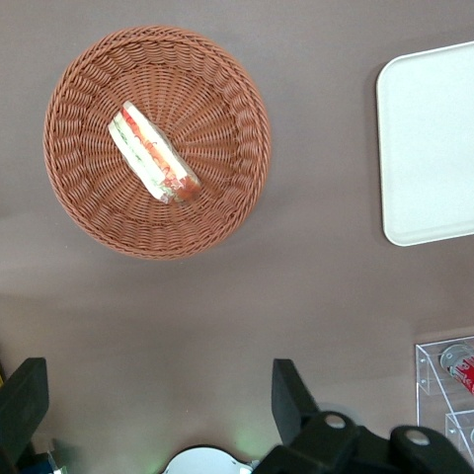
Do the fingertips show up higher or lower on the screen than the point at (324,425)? higher
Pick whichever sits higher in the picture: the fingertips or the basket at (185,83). the basket at (185,83)
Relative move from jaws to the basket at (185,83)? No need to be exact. right 6 millimetres, up 203 millimetres, forward 385 millimetres
